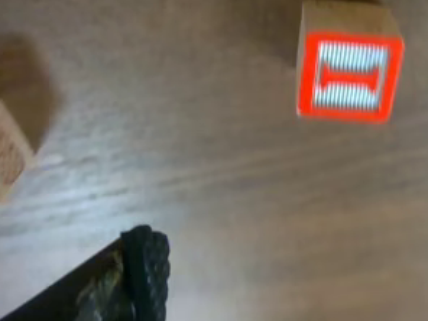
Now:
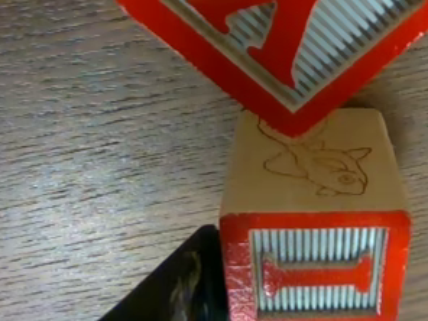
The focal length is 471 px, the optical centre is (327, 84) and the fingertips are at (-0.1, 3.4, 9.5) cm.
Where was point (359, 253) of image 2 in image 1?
[373, 67]
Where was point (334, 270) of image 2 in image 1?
[359, 77]
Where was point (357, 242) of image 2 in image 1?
[373, 59]
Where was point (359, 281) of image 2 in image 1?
[371, 86]
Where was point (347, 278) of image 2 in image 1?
[365, 83]
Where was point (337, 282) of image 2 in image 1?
[359, 86]
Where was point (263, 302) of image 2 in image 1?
[316, 96]
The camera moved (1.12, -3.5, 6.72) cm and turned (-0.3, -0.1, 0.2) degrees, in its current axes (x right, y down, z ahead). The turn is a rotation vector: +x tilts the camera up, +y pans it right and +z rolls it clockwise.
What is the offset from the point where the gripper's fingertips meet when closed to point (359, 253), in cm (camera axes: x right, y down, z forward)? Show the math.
In image 1: (373, 67)
Lens distortion: small
Without the rotation = (373, 67) rotated by (0.3, 0.1, -0.2) degrees = (374, 64)
Shift in y = 64 - 253 = -189 px
Pixels from centre = 64 - 84 = -20 px
Depth = (focal length · move down - pixels from centre · move ahead) / shift = (471 · (-3.5) - (-20) · 6.72) / (-189) = (-1648.5 - (-134.4)) / (-189) = -1514.1 / (-189) = 8.0 cm
Right of the camera = (x - centre x) · depth / focal length = (359 - 327) · 8.0 / 471 = 0.5 cm
Down from the camera = (y - centre y) · depth / focal length = (253 - 84) · 8.0 / 471 = 2.9 cm
From the fingertips = (right, down, depth) - fingertips = (0.5, 2.9, 8.0) - (-0.1, 3.4, 9.5) = (0.6, -0.5, -1.5) cm
Between the fingers? maybe
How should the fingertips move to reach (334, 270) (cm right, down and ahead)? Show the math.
In image 1: (359, 77)
Lens distortion: small
Without the rotation = (359, 77) rotated by (0.3, 0.1, -0.2) degrees = (360, 74)
Shift in y = 74 - 270 = -196 px
Pixels from centre = 74 - 84 = -10 px
Depth = (focal length · move down - pixels from centre · move ahead) / shift = (471 · (-3.5) - (-10) · 6.72) / (-196) = (-1648.5 - (-67.2)) / (-196) = -1581.3 / (-196) = 8.1 cm
Right of the camera = (x - centre x) · depth / focal length = (334 - 327) · 8.1 / 471 = 0.1 cm
Down from the camera = (y - centre y) · depth / focal length = (270 - 84) · 8.1 / 471 = 3.2 cm
From the fingertips = (right, down, depth) - fingertips = (0.1, 3.2, 8.1) - (-0.1, 3.4, 9.5) = (0.2, -0.2, -1.4) cm
Between the fingers? yes
